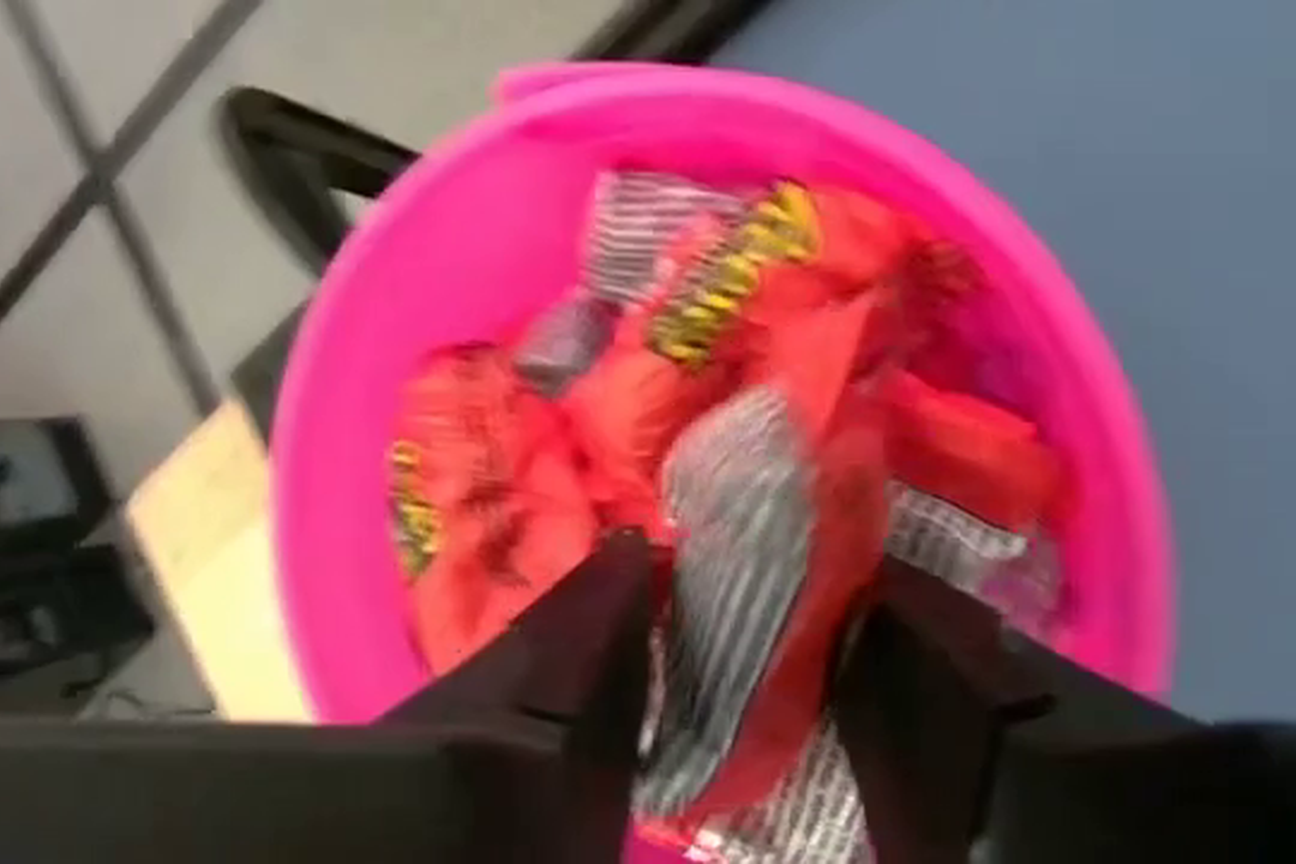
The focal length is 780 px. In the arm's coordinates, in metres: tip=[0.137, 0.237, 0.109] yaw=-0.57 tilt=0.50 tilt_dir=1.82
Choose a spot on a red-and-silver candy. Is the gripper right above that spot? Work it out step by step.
Red-and-silver candy: pixel (762, 565)
Spot straight below the gripper: (730, 575)
Error right in the image: about 0.011 m
Error up in the image: about 0.006 m
Image right, in the arm's axes = (cos(yaw), sin(yaw)) = (cos(-0.57), sin(-0.57)) = (0.842, -0.540)
Image up, in the arm's axes = (-sin(yaw), cos(yaw)) = (0.540, 0.842)
Move = error right * image right + error up * image up = 0.011 * (0.842, -0.540) + 0.006 * (0.540, 0.842) = (0.013, -0.001) m
New position = tip + move = (0.137, 0.237) + (0.013, -0.001) = (0.150, 0.236) m
Distance to move = sqrt(0.013^2 + (-0.001)^2) = 0.013 m
Lined up (within 0.02 m)? 0.013 < 0.02, so yes
